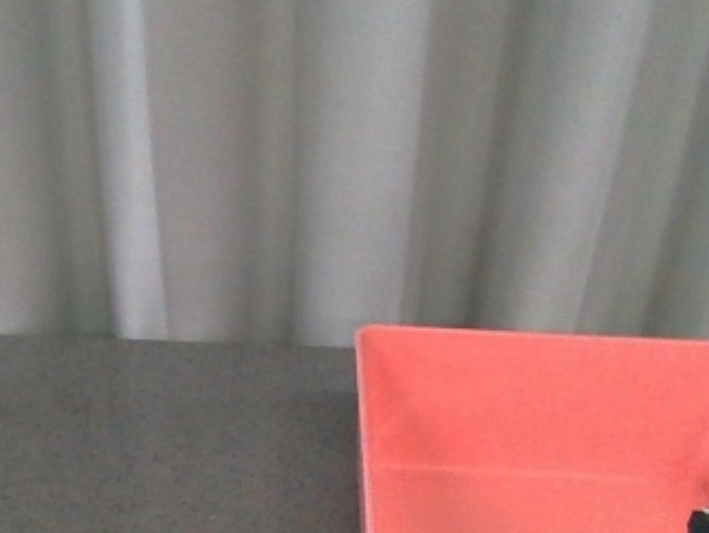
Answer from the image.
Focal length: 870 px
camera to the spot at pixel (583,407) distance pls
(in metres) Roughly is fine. 0.58 metres
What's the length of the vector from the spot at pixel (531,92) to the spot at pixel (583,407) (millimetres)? 235 millimetres
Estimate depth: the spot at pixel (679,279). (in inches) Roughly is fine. 30 inches
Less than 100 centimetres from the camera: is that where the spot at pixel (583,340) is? yep
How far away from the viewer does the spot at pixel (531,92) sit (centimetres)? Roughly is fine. 66 centimetres
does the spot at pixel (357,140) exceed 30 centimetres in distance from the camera yep
